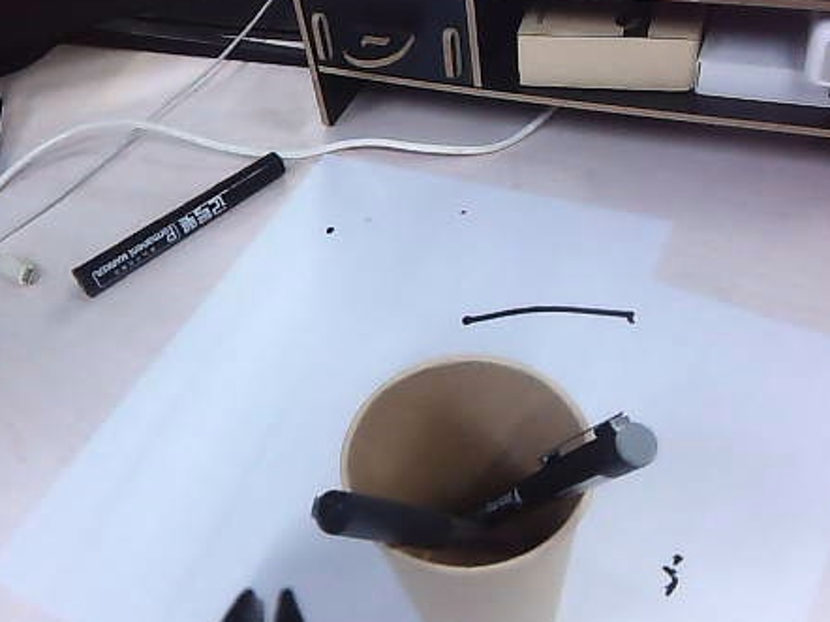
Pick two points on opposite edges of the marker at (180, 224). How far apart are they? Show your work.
Actual span ≈ 13.7 cm
Edges: (81, 284), (282, 164)
Span in pixels = √((282 - 81)² + (284 - 164)²) = 234 px
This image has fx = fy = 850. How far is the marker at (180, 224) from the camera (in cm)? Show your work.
Distance from the camera = focal length × actual span / span in pixels = 850 × 13.7 / 234 = 49.8 cm
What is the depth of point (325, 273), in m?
0.46
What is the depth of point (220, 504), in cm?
36.8
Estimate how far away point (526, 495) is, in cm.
25.9
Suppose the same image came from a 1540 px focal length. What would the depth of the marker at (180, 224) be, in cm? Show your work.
Distance from the camera = focal length × actual span / span in pixels = 1540 × 13.7 / 234 = 90.2 cm
